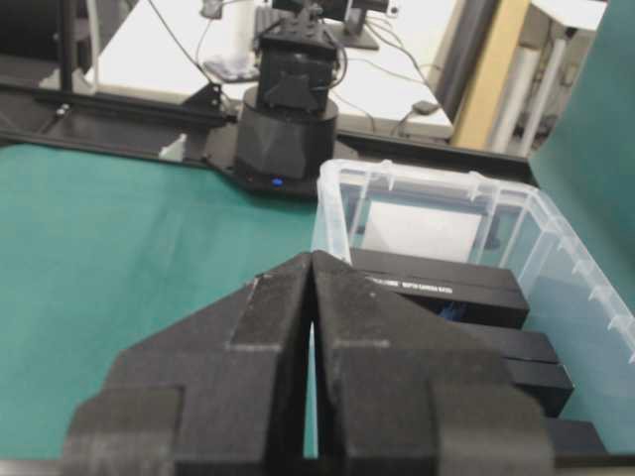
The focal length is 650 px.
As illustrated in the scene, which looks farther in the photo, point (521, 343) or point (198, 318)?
point (521, 343)

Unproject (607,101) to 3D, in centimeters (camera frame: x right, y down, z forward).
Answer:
(34.1, -16.8, 74.7)

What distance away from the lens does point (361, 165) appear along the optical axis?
1.681 feet

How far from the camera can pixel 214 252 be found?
628 millimetres

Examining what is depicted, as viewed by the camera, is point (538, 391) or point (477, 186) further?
point (477, 186)

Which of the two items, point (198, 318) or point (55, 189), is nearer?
point (198, 318)

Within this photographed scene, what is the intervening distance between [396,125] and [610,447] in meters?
0.76

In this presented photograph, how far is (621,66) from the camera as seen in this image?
0.73 meters

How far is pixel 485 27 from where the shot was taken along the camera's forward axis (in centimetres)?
168.3

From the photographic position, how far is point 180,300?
21.82 inches

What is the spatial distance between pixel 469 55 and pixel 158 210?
1233 mm

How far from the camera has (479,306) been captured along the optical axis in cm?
49.0

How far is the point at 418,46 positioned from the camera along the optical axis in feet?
5.80

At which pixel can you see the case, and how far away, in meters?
[333, 213], 0.454 meters

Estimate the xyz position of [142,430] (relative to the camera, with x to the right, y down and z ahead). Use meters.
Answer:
(-0.021, 0.022, 0.078)

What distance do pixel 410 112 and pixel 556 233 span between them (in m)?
0.67

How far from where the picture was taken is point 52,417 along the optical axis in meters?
0.43

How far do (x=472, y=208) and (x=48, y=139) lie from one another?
0.50 m
